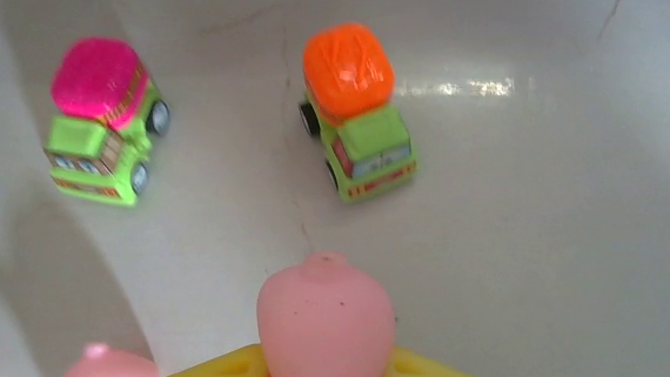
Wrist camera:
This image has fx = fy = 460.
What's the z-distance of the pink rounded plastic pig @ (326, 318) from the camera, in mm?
79 millimeters
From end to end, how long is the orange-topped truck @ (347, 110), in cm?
6 centimeters
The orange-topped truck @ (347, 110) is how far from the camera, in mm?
140 millimeters
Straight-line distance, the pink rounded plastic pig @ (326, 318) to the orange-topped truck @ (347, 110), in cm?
8 centimeters
